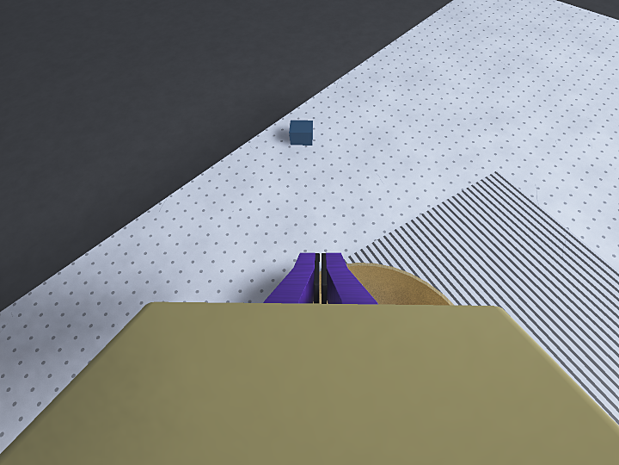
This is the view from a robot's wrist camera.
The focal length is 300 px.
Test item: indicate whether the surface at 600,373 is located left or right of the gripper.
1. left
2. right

2

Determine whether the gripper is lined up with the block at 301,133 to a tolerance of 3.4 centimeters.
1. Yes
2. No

2

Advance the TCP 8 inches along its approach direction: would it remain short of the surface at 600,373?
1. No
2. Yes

1

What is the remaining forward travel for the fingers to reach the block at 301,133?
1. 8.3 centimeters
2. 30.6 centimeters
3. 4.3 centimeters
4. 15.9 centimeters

2

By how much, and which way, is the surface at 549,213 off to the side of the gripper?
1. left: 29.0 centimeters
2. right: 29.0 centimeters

2

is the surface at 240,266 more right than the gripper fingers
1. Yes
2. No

2

